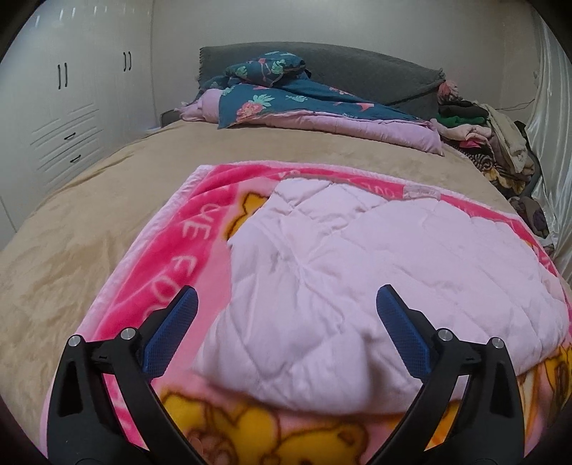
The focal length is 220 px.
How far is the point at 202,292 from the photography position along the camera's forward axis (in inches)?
10.01

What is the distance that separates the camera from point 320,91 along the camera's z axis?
1090 mm

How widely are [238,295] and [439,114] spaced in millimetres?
2035

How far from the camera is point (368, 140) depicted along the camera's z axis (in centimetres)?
95.3

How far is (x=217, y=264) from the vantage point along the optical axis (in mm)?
293

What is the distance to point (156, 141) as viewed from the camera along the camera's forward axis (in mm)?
892

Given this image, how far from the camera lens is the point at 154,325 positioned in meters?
0.069

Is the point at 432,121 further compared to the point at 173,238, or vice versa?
the point at 432,121

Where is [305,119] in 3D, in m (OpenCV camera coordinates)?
(0.092, -0.510, 0.957)

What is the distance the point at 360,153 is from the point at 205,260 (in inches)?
27.60

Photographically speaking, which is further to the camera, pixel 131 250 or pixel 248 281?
pixel 131 250

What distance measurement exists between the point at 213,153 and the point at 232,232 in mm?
501

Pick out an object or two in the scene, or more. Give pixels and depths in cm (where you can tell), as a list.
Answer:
- pink blanket (200, 215): 37.2 cm
- pale pink quilted garment (358, 286)

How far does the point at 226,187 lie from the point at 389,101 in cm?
168.6

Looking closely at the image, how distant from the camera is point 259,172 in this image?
51.5 cm

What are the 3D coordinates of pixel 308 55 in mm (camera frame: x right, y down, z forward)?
(184, -1390, 1386)

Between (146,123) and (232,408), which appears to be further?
(146,123)

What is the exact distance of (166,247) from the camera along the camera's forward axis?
12.12 inches
